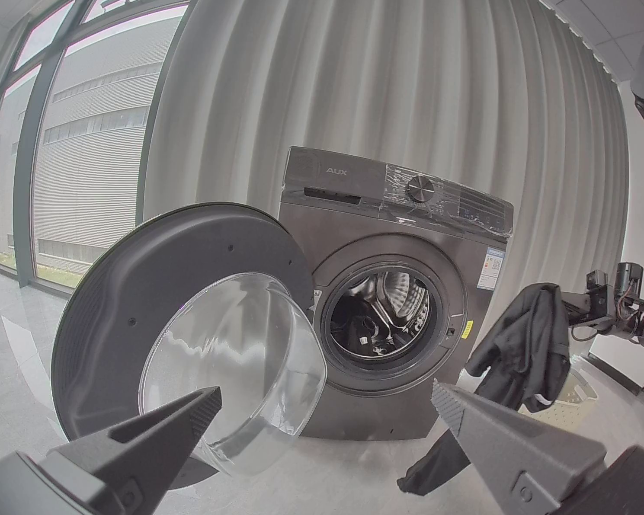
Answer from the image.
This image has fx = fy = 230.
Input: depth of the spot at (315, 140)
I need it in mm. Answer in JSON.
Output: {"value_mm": 822}
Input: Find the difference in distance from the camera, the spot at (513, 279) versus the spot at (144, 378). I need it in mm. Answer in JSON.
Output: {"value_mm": 823}
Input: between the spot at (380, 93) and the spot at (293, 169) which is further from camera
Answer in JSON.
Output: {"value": "spot at (380, 93)"}
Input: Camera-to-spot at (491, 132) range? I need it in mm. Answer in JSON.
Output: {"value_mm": 814}
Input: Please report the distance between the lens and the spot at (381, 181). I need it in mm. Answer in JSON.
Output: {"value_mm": 457}
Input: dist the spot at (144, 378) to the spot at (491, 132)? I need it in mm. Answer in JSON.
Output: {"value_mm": 1352}
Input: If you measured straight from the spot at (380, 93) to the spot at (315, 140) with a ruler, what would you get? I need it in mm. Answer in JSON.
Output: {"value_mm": 388}
